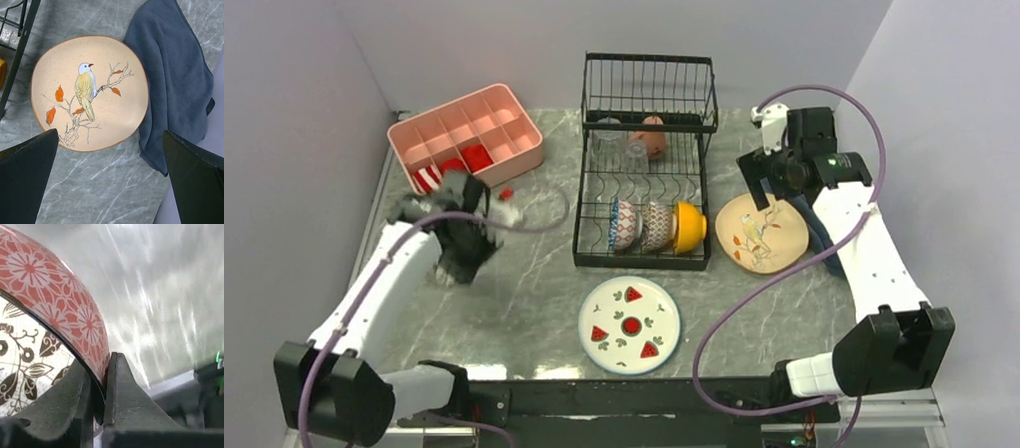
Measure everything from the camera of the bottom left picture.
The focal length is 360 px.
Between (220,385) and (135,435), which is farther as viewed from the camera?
(220,385)

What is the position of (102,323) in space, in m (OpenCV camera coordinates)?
(-0.004, -0.005, 0.134)

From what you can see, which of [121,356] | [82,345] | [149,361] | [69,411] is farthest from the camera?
[149,361]

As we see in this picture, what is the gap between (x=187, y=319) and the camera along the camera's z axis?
287 mm

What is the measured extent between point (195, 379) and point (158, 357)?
45 millimetres

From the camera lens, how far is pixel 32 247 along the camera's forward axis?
0.387 feet

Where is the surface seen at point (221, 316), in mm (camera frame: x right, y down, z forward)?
(88, -16, 281)

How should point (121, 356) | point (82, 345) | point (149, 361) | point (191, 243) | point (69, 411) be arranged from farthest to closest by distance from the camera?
point (149, 361), point (191, 243), point (121, 356), point (82, 345), point (69, 411)

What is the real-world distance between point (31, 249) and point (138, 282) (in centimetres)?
16.0

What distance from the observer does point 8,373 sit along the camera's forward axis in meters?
0.184

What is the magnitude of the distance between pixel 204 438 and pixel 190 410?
1.090ft

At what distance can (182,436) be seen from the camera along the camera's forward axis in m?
0.033

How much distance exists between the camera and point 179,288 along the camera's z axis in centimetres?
26.8

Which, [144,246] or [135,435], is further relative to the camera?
[144,246]

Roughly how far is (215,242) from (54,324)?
0.565 ft

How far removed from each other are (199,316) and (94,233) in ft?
0.350

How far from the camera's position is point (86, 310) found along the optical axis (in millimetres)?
123

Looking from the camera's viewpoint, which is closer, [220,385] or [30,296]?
[30,296]

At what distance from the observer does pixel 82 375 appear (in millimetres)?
113

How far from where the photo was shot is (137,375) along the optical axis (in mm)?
341

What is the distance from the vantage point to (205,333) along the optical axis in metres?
0.295

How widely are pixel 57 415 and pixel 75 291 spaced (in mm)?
52

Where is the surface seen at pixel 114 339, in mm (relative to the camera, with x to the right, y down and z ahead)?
(3, 3, 312)
